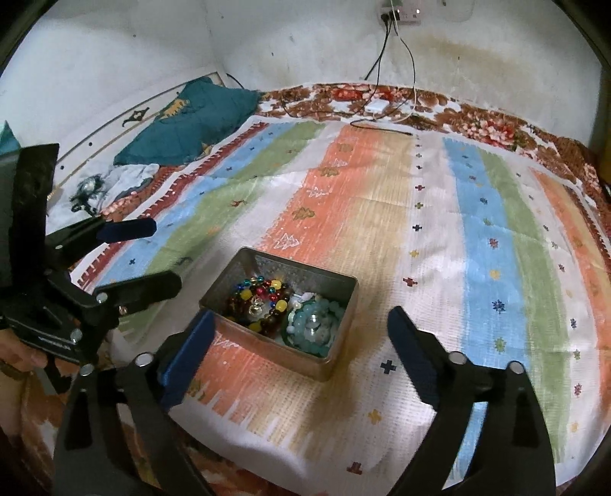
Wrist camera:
Operator: Report the point-to-point distance between the spot at (482,361) and the spot at (495,328). (in millimetres)
Robot: Approximately 52 millimetres.
Operator: i need the depth for the spot at (338,406)
(in millimetres)
Robot: Approximately 186 millimetres.
Operator: Report the depth difference of the spot at (422,278) with respect to the spot at (482,361). (in millimetres)
Robot: Approximately 93 millimetres.
Operator: What's the distance from my viewpoint to the spot at (240,217) in millimetres?
Robot: Approximately 413 millimetres.
Operator: From this vantage point, how far off is the spot at (427,66) in millimetres?
Robot: Approximately 657 millimetres.
Operator: What depth does the camera see the spot at (383,250) at in millimetres?
Robot: Approximately 324 millimetres.
Operator: i need the depth for the spot at (495,328)
(in millimetres)
Robot: Approximately 211 millimetres.
